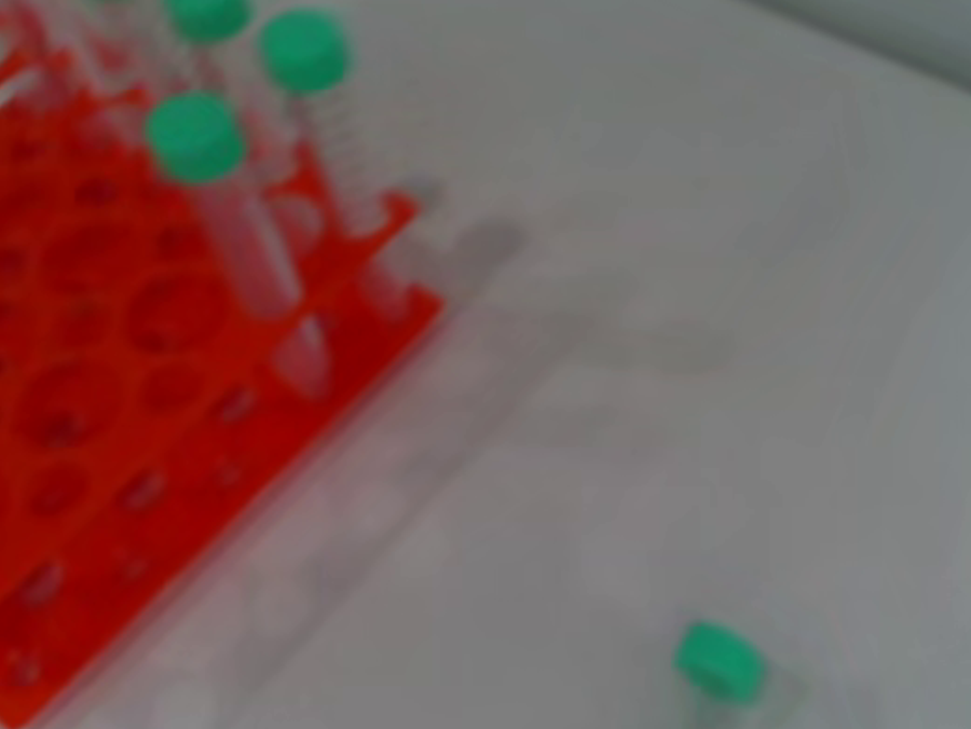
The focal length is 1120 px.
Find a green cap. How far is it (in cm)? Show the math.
Location: (194, 135)
Edges: (181, 95), (209, 180)
Size in pixels = sqrt((209 - 181)^2 + (180 - 95)^2) = 89 px
Actual size ≈ 2.0 cm
Distance from the camera = focal length * actual size / size in pixels = 1120 * 2.0 / 89 = 25.2 cm
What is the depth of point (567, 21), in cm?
49.3
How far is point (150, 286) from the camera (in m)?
0.345
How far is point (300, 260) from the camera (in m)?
0.340
